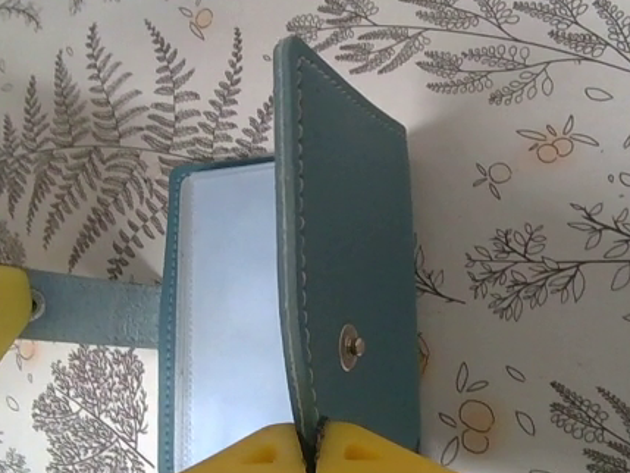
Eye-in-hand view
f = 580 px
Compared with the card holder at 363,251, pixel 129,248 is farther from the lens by 81 mm.
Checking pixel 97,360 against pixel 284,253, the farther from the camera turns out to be pixel 97,360.
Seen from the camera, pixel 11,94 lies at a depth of 247 mm.
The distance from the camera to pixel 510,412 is 146 mm.
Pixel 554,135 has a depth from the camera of 150 mm.
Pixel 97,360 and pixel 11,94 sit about 127 mm from each other.
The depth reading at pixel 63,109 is 231 mm.
